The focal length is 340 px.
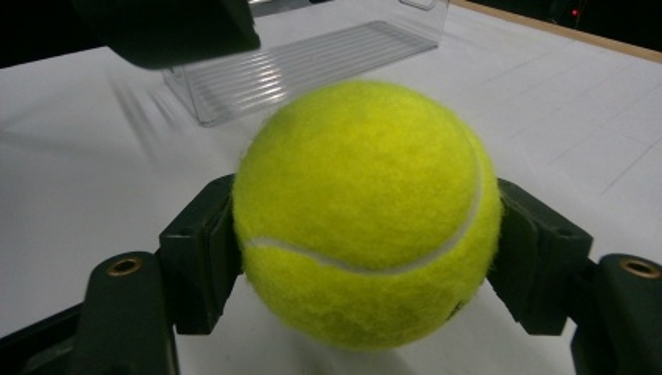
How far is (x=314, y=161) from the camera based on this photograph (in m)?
0.05

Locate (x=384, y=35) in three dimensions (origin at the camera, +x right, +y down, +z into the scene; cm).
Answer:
(5.7, -16.0, 35.5)

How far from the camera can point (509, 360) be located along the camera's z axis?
4.82 inches

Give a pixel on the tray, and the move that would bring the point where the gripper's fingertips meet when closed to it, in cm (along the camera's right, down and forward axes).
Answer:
(313, 63), offset (-2.5, -11.9, 19.5)

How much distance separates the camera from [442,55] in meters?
0.32

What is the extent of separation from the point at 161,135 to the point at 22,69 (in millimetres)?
186

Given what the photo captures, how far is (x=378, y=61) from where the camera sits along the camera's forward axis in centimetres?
30.8

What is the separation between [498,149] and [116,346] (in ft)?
0.73

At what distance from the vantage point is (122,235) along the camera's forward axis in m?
0.16

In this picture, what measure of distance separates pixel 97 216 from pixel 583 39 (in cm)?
49.5

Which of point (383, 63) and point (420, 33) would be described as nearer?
point (383, 63)

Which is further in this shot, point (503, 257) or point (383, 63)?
point (383, 63)

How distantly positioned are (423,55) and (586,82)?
0.450ft

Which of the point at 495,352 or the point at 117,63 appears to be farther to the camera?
the point at 117,63

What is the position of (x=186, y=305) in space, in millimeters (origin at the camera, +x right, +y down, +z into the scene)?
(-27, 22, 64)

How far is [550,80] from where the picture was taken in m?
0.28

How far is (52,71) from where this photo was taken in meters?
0.30

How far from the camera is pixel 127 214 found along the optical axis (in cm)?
17.3
